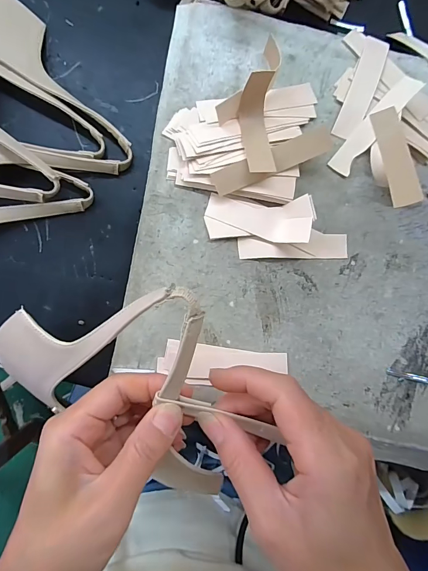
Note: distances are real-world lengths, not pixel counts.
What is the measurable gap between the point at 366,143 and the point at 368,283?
0.10 m

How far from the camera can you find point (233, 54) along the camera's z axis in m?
0.26

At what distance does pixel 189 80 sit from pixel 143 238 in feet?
0.41

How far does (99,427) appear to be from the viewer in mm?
180

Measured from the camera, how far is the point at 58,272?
0.26 meters

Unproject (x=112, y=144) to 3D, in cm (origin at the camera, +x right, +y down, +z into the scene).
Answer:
(-8.1, -11.3, 26.9)

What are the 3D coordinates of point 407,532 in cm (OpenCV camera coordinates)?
(18.8, 24.1, 35.5)

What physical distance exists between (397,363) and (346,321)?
50mm

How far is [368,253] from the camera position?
27.1 centimetres

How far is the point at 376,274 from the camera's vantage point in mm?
270

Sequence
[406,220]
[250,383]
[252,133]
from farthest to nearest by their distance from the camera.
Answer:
1. [406,220]
2. [252,133]
3. [250,383]

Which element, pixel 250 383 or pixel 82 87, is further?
pixel 82 87

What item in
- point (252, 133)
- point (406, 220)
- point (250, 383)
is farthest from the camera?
point (406, 220)

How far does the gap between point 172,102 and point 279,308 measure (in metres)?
0.17

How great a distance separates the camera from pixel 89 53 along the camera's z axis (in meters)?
0.27

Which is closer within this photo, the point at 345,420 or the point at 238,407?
the point at 238,407

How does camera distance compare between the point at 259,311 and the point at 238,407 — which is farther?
the point at 259,311

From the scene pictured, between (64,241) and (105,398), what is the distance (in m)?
0.14

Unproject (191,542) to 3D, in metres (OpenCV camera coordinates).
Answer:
(-0.020, 0.216, 0.296)

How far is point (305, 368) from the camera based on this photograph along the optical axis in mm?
262

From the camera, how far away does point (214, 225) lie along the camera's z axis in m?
0.25

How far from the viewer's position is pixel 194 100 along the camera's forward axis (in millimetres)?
253

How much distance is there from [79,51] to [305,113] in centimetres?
18.8
